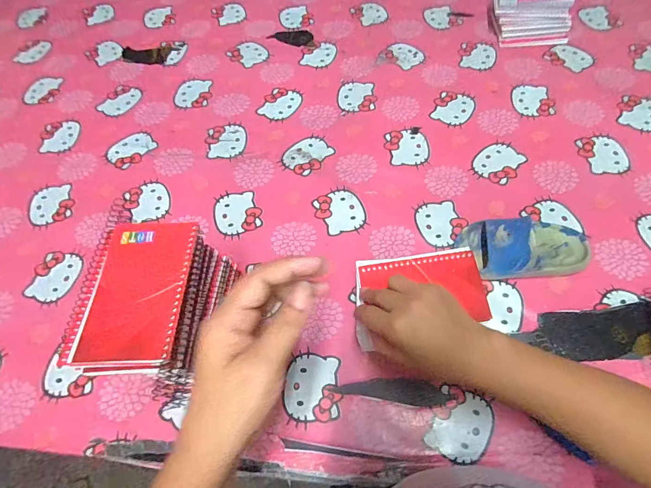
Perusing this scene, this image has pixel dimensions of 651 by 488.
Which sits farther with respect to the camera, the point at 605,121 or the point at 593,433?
the point at 605,121

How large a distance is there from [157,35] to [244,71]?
0.860 feet

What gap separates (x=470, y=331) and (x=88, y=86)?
871 millimetres

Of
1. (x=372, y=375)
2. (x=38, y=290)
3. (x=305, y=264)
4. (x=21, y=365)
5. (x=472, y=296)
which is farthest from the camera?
(x=38, y=290)

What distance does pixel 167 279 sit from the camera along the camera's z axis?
34.8 cm

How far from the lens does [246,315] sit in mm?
228

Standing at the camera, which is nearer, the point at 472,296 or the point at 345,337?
the point at 472,296

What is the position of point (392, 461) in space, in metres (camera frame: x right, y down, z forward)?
(0.077, 0.244, 0.404)

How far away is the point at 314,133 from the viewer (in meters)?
0.656

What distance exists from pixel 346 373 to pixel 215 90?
593 mm

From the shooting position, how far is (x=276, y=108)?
694 mm

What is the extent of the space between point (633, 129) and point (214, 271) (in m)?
0.688

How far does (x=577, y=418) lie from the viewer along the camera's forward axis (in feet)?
0.881

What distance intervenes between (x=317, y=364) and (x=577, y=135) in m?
0.556

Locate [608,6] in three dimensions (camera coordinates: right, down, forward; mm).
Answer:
(595, -500, 706)

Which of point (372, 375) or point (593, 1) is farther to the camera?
point (593, 1)

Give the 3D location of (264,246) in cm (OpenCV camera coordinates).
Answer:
(-8.8, 0.3, 55.9)

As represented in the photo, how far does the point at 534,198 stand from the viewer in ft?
1.740

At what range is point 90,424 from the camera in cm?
47.2

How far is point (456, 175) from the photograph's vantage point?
56.9 cm

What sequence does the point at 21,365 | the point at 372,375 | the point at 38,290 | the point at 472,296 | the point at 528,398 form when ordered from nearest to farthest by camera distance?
the point at 528,398 → the point at 472,296 → the point at 372,375 → the point at 21,365 → the point at 38,290

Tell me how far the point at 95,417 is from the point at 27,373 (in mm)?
124

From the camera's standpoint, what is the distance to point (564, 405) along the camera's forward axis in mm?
272
